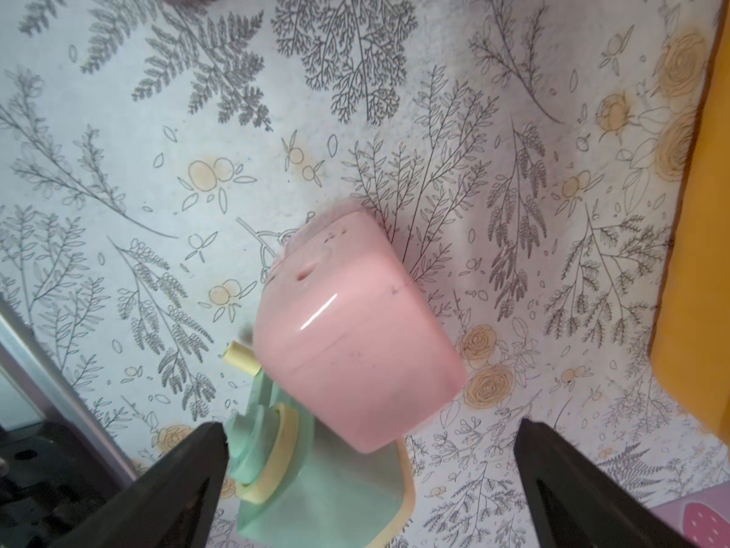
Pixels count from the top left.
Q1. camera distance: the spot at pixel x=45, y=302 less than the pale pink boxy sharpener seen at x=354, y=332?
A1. No

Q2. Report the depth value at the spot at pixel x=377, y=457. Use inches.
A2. 5.2

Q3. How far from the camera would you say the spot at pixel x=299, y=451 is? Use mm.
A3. 121

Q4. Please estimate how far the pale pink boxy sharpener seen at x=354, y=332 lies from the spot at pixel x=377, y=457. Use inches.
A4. 2.7

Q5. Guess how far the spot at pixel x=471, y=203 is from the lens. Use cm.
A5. 16.8

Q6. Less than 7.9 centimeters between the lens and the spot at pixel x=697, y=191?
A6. No

